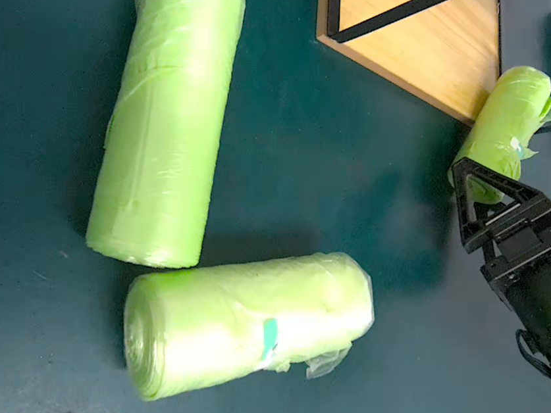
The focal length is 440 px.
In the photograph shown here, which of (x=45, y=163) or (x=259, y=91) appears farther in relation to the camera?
(x=259, y=91)

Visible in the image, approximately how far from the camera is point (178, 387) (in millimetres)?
194

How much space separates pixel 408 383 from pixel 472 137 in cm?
21.9

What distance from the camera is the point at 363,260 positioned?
0.338 metres

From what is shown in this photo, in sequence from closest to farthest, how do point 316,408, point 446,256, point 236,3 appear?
point 236,3 → point 316,408 → point 446,256

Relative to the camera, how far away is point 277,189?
0.943 feet

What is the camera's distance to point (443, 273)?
413 mm

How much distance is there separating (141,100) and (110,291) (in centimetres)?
8.7

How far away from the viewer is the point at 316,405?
0.977 ft

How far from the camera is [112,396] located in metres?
0.212

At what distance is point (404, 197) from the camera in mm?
378

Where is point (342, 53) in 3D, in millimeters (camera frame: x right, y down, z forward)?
(51, -109, 336)

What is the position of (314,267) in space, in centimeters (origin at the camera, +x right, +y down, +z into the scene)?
(2.2, 3.2, 24.9)

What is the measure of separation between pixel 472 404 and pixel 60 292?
0.396 meters

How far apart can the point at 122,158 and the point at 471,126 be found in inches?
15.17

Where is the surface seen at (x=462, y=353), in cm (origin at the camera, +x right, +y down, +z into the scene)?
(17.8, 13.1, 42.6)

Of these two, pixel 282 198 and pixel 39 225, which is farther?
pixel 282 198

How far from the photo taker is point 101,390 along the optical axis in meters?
0.209

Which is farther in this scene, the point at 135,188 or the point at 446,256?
the point at 446,256

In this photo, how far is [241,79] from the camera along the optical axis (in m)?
0.274

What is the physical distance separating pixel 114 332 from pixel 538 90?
0.416 metres

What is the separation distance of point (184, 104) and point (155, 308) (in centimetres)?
8.6

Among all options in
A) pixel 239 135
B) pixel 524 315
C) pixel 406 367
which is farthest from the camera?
pixel 406 367
